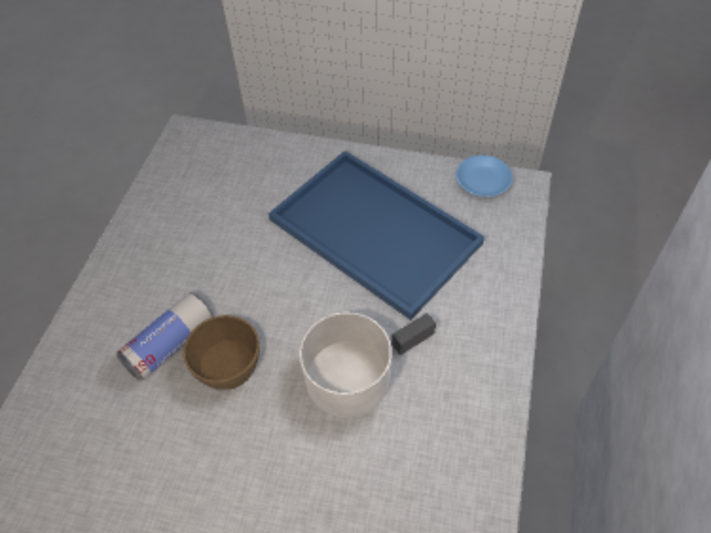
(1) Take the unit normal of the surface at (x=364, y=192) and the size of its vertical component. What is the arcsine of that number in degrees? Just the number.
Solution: 90
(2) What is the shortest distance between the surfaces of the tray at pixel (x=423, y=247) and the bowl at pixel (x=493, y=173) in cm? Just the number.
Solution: 6.1
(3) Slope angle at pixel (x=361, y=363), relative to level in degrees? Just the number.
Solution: 0
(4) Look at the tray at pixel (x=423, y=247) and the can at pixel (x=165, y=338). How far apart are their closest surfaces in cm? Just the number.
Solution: 18.7
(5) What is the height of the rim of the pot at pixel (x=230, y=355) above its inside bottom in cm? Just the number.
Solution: 4.6
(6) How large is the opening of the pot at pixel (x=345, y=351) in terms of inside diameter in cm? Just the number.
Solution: 11.6
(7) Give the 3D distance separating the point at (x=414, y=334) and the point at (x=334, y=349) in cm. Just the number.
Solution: 11.7
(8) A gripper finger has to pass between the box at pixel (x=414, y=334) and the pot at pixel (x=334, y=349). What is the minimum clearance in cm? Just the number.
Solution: 2.1
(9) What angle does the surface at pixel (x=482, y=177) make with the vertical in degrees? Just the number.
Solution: 88
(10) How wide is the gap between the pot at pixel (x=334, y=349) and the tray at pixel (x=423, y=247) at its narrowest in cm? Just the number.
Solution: 7.0
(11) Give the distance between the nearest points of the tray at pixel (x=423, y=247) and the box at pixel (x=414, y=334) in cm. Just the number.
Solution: 1.7
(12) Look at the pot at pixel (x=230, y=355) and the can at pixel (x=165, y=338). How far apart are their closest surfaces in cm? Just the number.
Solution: 1.0
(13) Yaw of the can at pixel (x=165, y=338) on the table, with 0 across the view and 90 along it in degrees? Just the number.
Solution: 48
